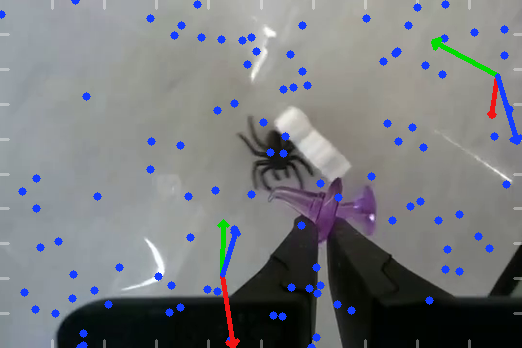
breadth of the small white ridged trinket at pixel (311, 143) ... 11 millimeters
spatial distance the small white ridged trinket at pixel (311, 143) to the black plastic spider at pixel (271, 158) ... 19 millimeters
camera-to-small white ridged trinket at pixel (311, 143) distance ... 125 millimeters
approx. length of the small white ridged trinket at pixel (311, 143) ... 36 millimeters
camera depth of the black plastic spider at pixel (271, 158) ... 132 millimeters
